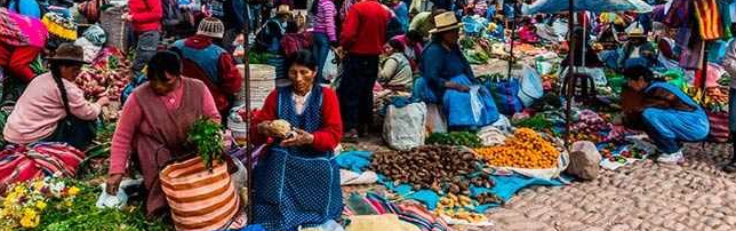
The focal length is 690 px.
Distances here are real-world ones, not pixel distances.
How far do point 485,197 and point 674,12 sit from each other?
4651 mm

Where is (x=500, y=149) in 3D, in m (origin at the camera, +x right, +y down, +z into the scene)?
(1.24, 0.32, 6.63)

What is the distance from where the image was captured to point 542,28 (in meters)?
19.2

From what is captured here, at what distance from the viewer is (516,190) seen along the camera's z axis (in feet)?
18.5

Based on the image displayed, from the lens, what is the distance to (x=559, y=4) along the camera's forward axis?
35.3ft

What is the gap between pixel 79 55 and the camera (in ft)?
15.4

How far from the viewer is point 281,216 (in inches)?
160

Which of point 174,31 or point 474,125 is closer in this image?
point 474,125

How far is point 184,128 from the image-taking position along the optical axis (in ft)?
13.4

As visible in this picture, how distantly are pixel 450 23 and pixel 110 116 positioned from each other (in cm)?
372

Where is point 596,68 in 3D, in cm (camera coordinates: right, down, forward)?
(349, -73, 1087)

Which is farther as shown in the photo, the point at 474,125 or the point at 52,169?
the point at 474,125

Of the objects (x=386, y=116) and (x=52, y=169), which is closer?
(x=52, y=169)

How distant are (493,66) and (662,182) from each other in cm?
854

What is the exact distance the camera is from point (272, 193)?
13.4 feet

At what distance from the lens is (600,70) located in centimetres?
1071

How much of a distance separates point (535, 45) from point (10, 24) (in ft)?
52.6

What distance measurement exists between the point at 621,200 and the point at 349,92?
2.90 meters

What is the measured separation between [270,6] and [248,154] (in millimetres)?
12325

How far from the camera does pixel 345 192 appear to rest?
17.6 ft

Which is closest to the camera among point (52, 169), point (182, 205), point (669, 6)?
point (182, 205)

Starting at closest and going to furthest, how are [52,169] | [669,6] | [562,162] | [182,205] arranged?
[182,205] → [52,169] → [562,162] → [669,6]

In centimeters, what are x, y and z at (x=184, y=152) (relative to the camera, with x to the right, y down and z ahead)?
(-112, 23, 414)
